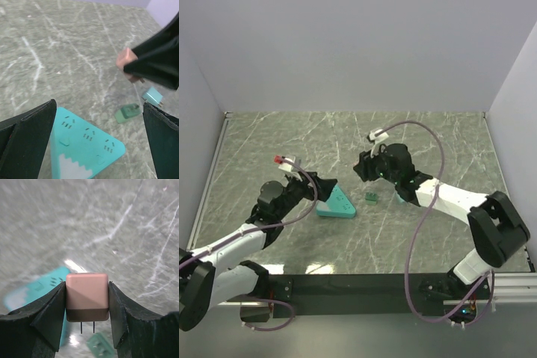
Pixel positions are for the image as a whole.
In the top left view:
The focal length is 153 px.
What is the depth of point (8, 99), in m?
0.275
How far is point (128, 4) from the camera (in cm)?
72.3
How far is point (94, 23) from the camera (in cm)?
52.2
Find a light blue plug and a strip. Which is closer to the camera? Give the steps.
Light blue plug: pixel (153, 96), depth ≈ 40.2 cm
Strip: pixel (127, 112), depth ≈ 31.5 cm
Compare the depths: 31.5 < 40.2
Closer: strip
